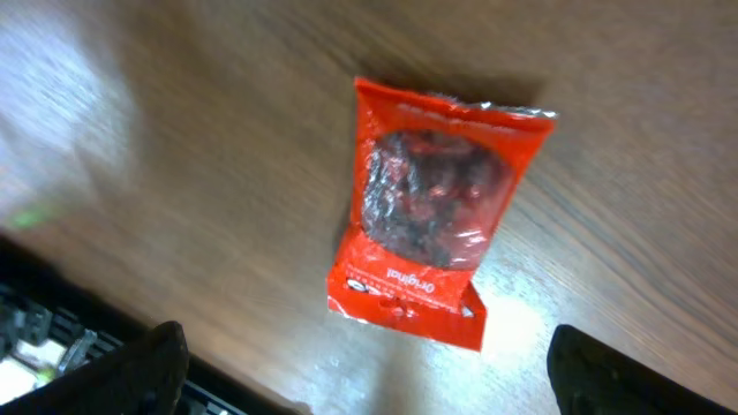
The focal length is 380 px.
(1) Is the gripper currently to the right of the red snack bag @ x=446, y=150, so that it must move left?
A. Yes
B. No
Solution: B.
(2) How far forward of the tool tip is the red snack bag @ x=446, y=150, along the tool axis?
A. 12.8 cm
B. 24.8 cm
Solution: A.
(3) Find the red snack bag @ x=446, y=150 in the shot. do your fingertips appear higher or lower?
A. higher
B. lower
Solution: B.
